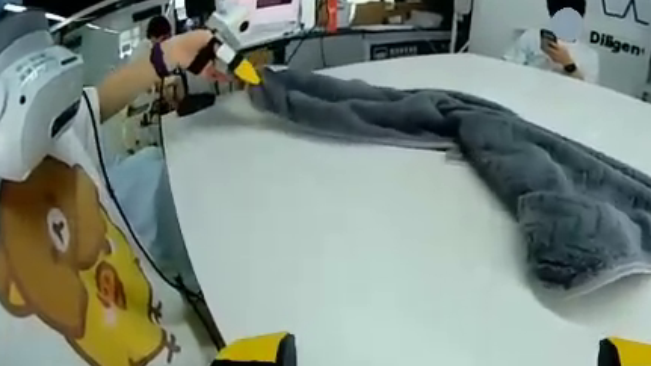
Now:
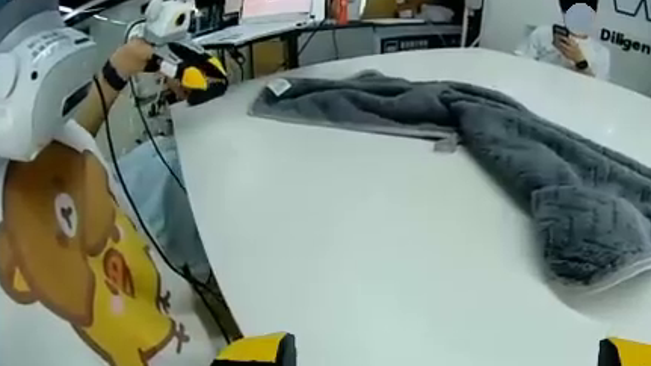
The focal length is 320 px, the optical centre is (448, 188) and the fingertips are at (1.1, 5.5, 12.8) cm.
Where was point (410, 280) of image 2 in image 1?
[397, 286]
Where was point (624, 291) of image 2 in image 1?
[604, 295]
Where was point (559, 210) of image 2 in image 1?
[544, 215]
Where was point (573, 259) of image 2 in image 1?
[555, 263]
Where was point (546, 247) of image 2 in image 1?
[529, 251]
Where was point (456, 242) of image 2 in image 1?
[444, 248]
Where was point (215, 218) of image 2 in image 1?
[202, 227]
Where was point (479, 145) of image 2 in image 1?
[474, 153]
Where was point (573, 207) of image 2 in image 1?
[557, 212]
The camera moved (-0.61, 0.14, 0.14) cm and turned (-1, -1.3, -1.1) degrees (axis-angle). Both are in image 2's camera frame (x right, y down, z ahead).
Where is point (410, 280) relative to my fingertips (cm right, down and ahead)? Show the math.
Match in image 1: (397, 286)
Lens distortion: small
Corrected for the turn = (397, 286) rotated by (1, 1.3, 1.1) degrees = (403, 279)
Disparity in x = 403 - 410 = -7 px, too small to triangulate
Depth: about 21.9 cm
Right of the camera: about -2.7 cm
Down from the camera: about 6.6 cm
Offset = (right, down, depth) - fingertips = (-2.7, 6.6, 21.9) - (1.1, 5.5, 12.8) = (-3.8, 1.1, 9.1) cm
Between the fingers? no
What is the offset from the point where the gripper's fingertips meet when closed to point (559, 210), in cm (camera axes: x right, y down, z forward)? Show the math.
Match in image 1: (544, 215)
Lens distortion: small
Corrected for the turn = (544, 215) rotated by (1, 1.3, 1.1) degrees = (551, 211)
Disparity in x = 551 - 559 = -8 px, too small to triangulate
Depth: about 24.1 cm
Right of the camera: about 8.8 cm
Down from the camera: about 1.8 cm
Offset = (right, down, depth) - fingertips = (8.8, 1.8, 24.1) - (1.1, 5.5, 12.8) = (7.7, -3.7, 11.3) cm
Between the fingers? no
